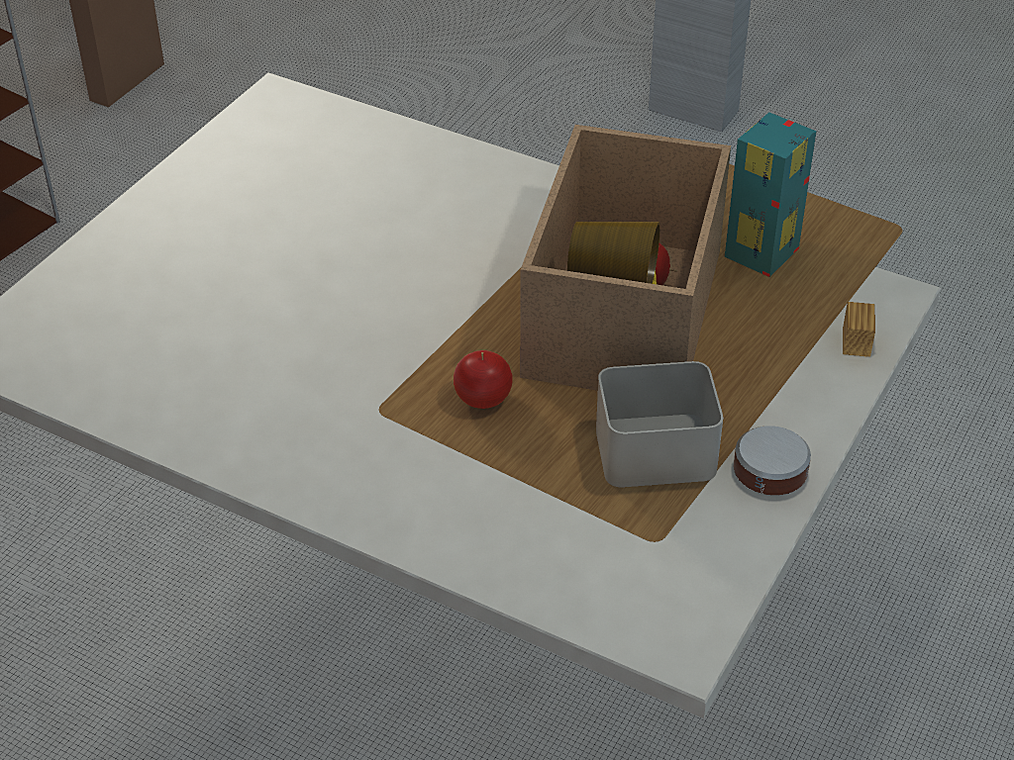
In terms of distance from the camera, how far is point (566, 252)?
2172mm

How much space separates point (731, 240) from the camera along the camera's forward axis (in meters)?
2.180

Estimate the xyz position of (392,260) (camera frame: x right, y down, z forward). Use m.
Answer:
(-0.151, -0.157, 2.201)

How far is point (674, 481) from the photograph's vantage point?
190.3cm

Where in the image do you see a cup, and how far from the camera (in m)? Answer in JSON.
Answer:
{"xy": [615, 249], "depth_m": 1.957}

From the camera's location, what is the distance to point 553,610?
1.771m

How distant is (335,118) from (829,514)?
113.2 cm

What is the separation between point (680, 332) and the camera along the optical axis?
192.4 cm

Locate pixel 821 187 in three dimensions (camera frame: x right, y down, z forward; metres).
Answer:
(0.681, -0.417, 3.624)

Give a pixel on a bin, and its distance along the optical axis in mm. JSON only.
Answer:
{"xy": [655, 410], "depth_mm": 1973}

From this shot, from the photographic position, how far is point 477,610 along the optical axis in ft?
5.858

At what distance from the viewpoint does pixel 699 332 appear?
208.4 centimetres

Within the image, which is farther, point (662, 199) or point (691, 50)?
point (691, 50)

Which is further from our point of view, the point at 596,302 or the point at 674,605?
the point at 596,302

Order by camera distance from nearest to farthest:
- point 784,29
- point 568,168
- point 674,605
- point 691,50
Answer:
point 674,605 → point 568,168 → point 691,50 → point 784,29

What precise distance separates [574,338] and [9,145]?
75.68 inches

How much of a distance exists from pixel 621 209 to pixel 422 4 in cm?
215.1

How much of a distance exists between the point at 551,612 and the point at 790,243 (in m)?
0.675

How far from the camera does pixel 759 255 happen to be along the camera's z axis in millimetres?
2163
